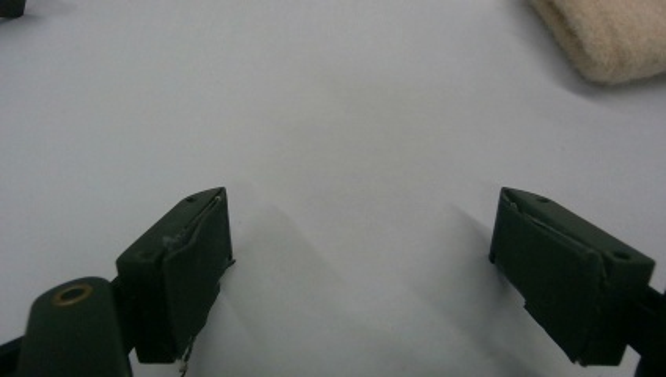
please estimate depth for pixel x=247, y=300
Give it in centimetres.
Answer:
Depth: 9.8 cm.
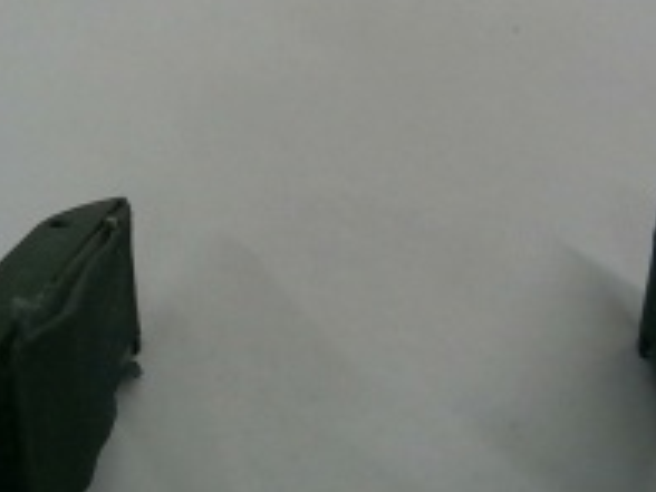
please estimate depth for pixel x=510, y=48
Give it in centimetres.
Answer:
Depth: 13.1 cm.
